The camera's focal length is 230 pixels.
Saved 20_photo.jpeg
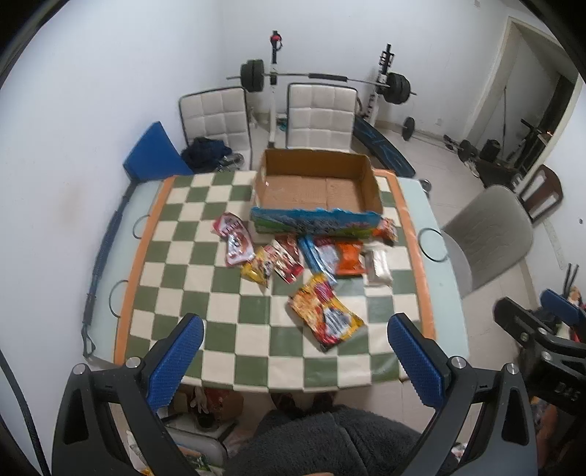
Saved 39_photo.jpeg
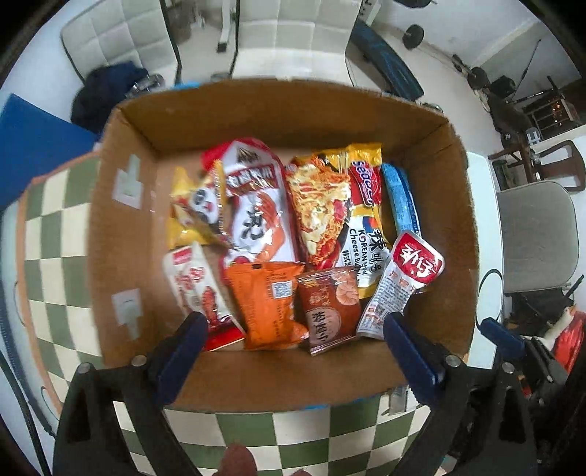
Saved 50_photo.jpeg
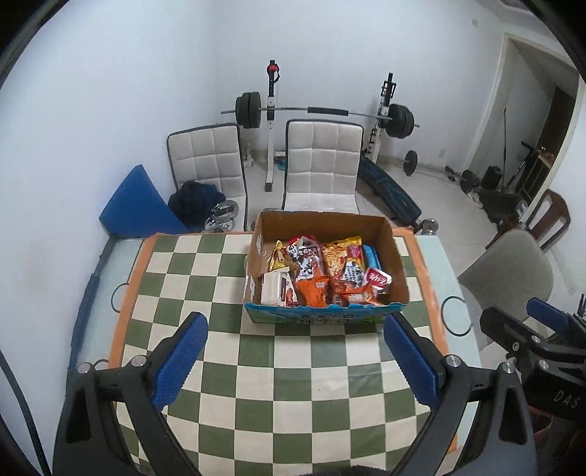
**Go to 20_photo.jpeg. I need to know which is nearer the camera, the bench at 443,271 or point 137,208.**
The bench at 443,271

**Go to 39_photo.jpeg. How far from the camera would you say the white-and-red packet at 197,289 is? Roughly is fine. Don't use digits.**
Twenty-one centimetres

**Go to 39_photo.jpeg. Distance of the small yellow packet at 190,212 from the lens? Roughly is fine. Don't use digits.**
Nineteen centimetres

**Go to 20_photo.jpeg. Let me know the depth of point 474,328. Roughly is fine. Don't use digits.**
One hundred fifteen centimetres

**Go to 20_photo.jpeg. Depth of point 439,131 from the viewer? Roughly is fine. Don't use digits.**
Two hundred seventeen centimetres

